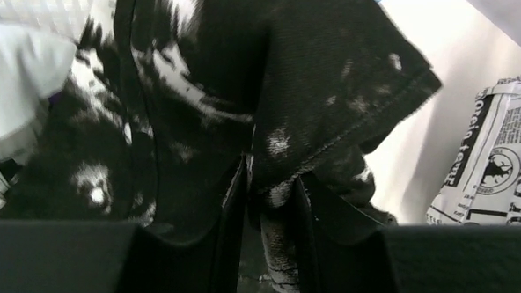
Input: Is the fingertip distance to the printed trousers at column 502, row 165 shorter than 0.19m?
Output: Nope
